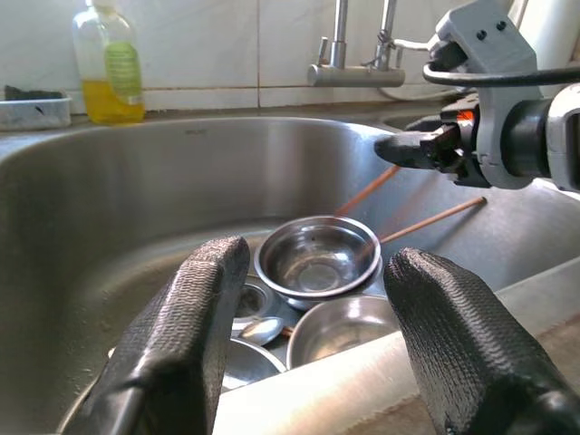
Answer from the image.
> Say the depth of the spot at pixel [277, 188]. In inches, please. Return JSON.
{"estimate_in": 23.3}
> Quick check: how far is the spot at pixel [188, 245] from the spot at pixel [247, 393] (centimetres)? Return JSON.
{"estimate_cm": 46.7}
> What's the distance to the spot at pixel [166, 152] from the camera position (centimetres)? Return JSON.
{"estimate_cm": 50.9}
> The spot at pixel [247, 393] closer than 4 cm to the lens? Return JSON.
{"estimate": false}
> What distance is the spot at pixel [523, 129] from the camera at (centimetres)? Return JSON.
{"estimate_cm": 20.8}
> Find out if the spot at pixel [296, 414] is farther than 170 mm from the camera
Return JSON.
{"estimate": false}
